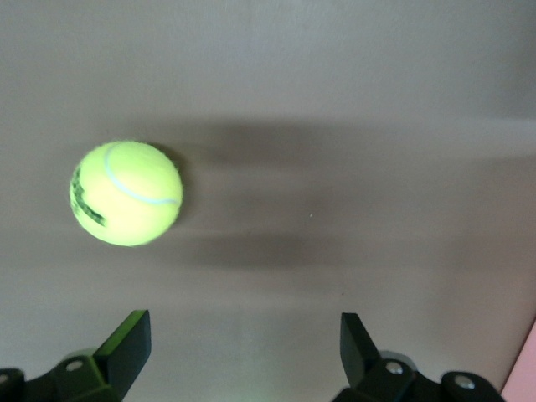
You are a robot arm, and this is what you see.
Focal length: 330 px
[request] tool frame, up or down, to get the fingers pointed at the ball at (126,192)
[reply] up
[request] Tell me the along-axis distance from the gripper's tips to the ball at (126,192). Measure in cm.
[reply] 2.3
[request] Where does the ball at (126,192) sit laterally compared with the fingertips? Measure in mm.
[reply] left by 69
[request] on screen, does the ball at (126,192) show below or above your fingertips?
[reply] above
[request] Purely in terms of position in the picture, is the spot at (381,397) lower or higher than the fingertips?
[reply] lower
